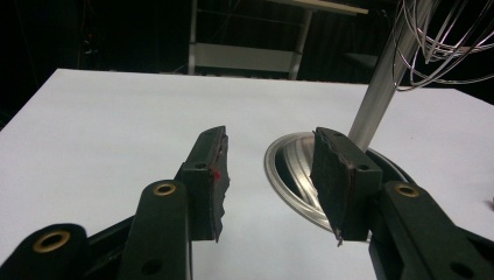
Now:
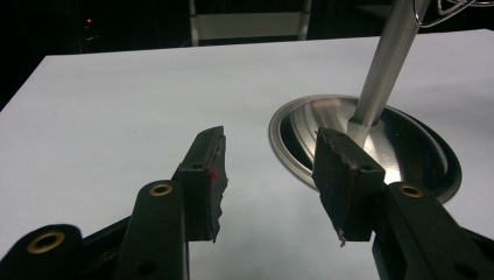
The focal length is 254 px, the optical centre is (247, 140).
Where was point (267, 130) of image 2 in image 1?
[263, 160]
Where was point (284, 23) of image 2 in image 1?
[278, 61]
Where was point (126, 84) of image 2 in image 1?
[134, 104]
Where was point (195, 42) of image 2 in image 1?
[191, 68]
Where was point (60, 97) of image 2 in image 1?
[70, 109]
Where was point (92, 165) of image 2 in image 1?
[101, 176]
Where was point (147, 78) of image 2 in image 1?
[153, 100]
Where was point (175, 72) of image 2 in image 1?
[180, 98]
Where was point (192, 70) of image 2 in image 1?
[196, 97]
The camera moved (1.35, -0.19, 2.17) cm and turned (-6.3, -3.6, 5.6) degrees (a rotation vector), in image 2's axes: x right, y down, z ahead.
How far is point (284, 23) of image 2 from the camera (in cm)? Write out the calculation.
Same point in image 1: (278, 61)
Lens distortion: small
Without the rotation = (278, 61) rotated by (6.3, 3.6, -5.6) degrees = (286, 25)
Disparity in x = 286 - 284 = 2 px, too small to triangulate
Estimated depth ≈ 163.0 cm
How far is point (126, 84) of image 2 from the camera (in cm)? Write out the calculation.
Same point in image 1: (134, 104)
Lens distortion: small
Without the rotation = (134, 104) rotated by (6.3, 3.6, -5.6) degrees = (146, 87)
Disparity in x = 146 - 126 = 20 px
Pixels from centre = 146 - 247 = -101 px
Depth = (focal length × move right - pixels from centre × move ahead) / disparity = (254 × 1.35 - (-101) × 2.17) / 20 = (342.9 - (-219.17)) / 20 = 562.07 / 20 = 28.1 cm
